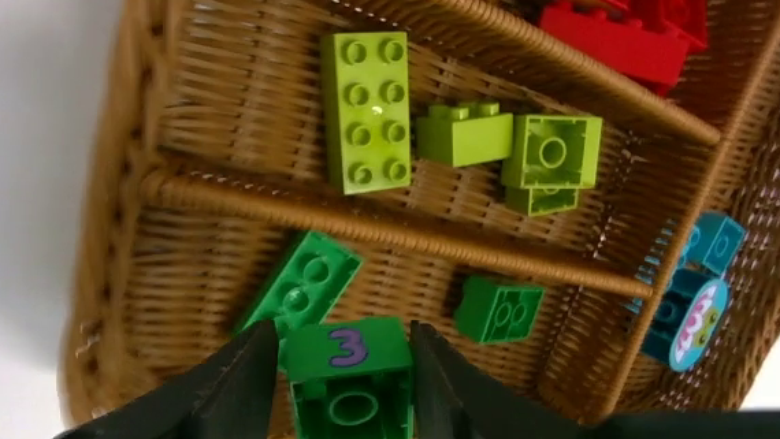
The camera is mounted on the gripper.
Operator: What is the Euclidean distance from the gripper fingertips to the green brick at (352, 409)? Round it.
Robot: That's about 0.02 m.
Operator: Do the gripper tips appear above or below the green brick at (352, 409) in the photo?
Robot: In the photo, the gripper tips are above the green brick at (352, 409).
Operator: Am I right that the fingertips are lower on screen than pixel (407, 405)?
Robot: No.
